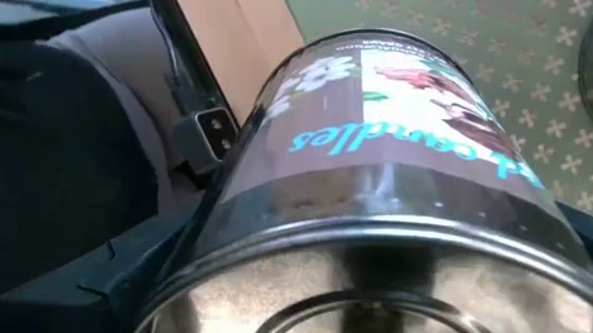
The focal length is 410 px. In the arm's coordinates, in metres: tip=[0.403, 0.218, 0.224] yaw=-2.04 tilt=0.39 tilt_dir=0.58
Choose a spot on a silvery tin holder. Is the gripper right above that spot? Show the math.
Silvery tin holder: at (387, 122)
Spot straight below the gripper: (371, 204)
Gap right in the image ≈ 0.009 m
Gap up in the image ≈ 0.026 m
Image right, in the arm's axes = (cos(yaw), sin(yaw)) = (cos(-2.04), sin(-2.04)) = (-0.452, -0.892)
Image up, in the arm's axes = (-sin(yaw), cos(yaw)) = (0.892, -0.452)
Move = gap right * image right + gap up * image up = 0.009 * (-0.452, -0.892) + 0.026 * (0.892, -0.452) = (0.019, -0.020) m
Goal = tip + move = (0.403, 0.218) + (0.019, -0.020) = (0.422, 0.198) m
Length of the move = sqrt(0.019^2 + (-0.020)^2) = 0.028 m
Lined up (within 0.02 m)? 0.028 >= 0.02, so no
